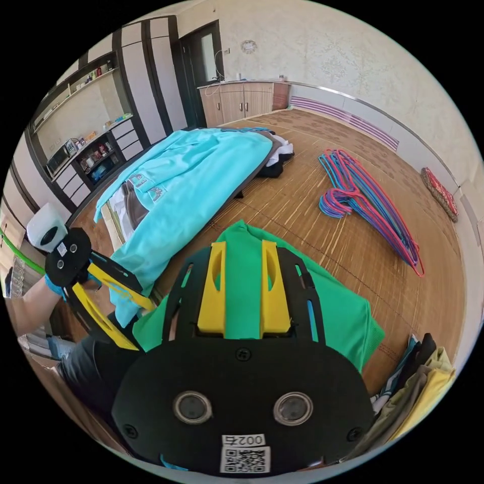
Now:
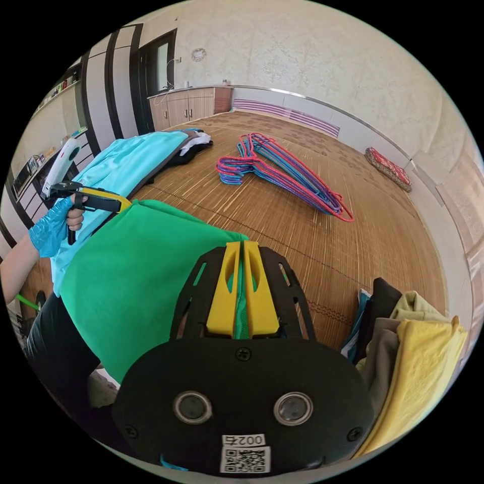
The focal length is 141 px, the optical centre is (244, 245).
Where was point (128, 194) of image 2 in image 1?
[218, 210]
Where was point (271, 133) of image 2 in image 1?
[341, 143]
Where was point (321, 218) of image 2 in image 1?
[399, 264]
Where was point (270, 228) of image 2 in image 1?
[368, 277]
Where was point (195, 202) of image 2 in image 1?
[302, 237]
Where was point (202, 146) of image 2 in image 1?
[287, 157]
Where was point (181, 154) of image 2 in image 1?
[268, 165]
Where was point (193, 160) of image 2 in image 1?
[282, 174]
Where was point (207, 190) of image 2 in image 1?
[310, 222]
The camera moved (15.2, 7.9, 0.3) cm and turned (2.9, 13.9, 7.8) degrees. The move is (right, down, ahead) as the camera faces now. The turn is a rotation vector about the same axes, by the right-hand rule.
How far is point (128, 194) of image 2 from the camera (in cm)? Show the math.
Match in image 1: (218, 210)
Lens distortion: too large to triangulate
Estimated depth ≈ 26.6 cm
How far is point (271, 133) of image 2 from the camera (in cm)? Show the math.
Match in image 1: (341, 143)
Lens distortion: too large to triangulate
Estimated depth ≈ 70.4 cm
